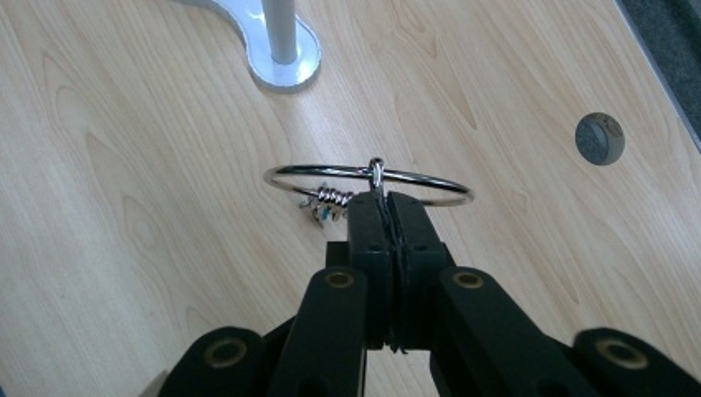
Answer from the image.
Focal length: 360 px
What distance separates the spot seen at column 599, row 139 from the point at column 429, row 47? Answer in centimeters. 18.0 centimeters
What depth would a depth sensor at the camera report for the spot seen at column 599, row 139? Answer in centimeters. 32.8 centimeters
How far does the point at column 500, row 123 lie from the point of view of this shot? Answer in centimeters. 31.5 centimeters
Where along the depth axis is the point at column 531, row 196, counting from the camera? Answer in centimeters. 31.3 centimeters
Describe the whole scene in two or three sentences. A black gripper reaches in from the bottom of the view and holds a shiny metal ring with small coils on it. Below it is a light wood-grain surface with a round hole on the right. A pale metal base with an upright post stands near the top.
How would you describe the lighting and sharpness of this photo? Evenly lit, slightly soft
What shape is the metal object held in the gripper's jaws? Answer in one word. Ring
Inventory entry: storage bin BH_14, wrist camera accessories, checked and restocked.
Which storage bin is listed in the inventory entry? Bin BH_14
